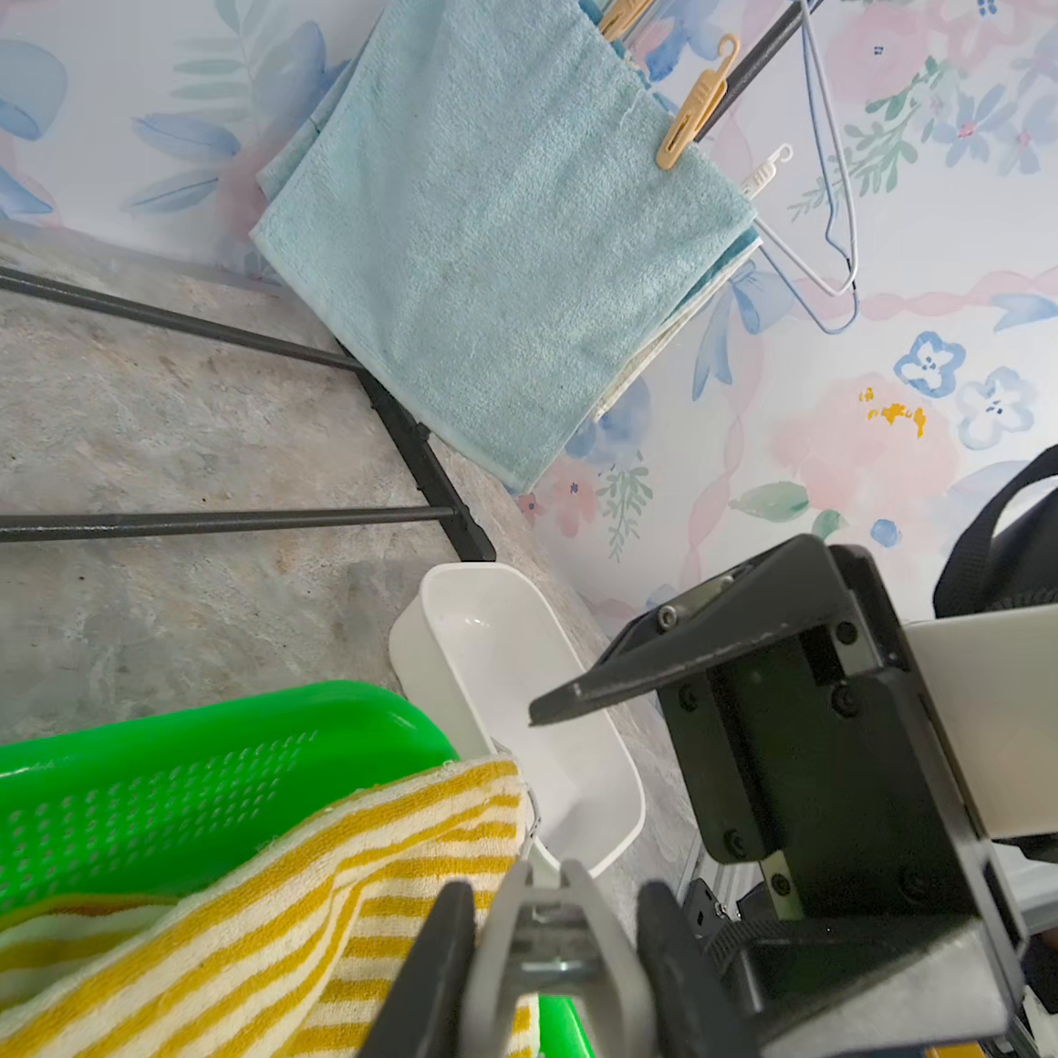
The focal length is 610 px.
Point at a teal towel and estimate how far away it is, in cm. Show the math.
Pixel: (482, 230)
Edges: (350, 70), (639, 345)
Apparent size = √((639 − 350)² + (345 − 70)²) = 399 px
Actual size ≈ 29.4 cm
Distance from the camera = focal length × actual size ÷ apparent size = 610 × 29.4 ÷ 399 = 44.9 cm
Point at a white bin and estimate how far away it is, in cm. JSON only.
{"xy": [482, 651], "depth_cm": 56.3}
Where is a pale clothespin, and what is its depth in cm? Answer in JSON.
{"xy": [700, 104], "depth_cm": 40.7}
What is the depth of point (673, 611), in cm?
15.7
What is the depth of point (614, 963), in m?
0.079
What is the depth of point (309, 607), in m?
0.450
